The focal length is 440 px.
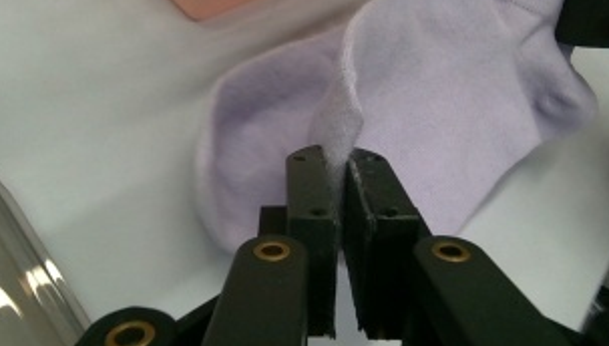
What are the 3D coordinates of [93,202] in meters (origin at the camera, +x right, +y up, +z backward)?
(-0.063, -0.009, -0.128)

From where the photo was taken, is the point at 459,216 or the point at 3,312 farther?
the point at 459,216

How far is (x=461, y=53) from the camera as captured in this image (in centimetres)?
17.6

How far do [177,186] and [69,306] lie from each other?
0.158 feet

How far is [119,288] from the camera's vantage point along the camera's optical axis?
0.395 feet

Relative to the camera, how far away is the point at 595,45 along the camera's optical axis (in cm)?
19.2

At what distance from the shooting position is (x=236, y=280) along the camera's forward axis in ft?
0.214

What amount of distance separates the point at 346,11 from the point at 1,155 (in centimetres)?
17.0

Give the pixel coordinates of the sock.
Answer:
(455, 87)

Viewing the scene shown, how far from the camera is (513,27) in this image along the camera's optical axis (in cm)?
18.5

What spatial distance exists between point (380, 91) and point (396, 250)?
0.298ft

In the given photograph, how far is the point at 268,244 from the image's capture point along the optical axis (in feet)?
0.244

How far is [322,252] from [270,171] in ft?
0.240

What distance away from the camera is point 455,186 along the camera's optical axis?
0.176 metres

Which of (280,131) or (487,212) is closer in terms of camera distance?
(280,131)

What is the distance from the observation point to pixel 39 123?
13.3 cm

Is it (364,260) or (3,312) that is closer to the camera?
(364,260)

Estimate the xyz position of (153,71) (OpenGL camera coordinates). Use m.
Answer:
(-0.056, 0.038, -0.160)
